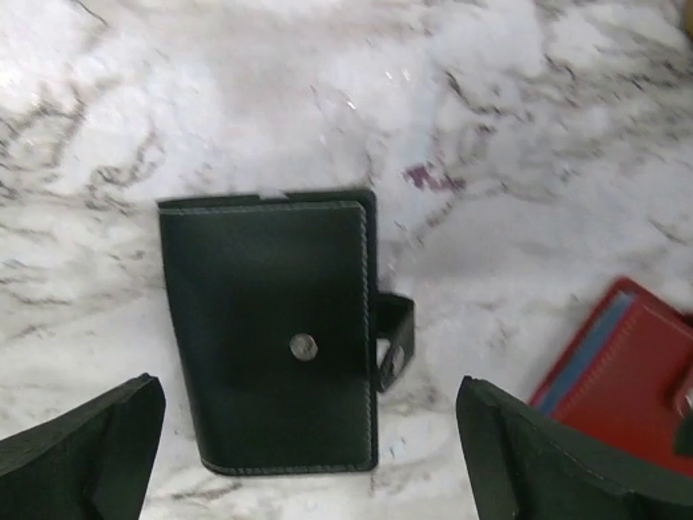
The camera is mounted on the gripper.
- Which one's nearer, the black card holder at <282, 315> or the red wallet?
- the black card holder
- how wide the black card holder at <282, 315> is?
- 0.086 m
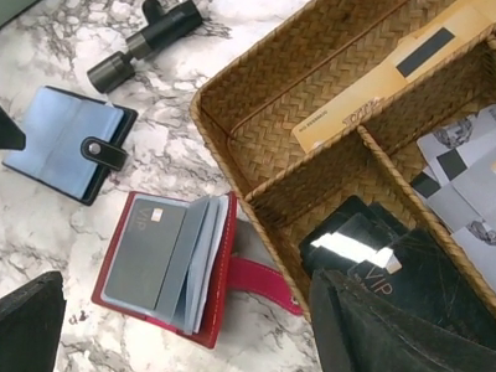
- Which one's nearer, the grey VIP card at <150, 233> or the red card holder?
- the red card holder
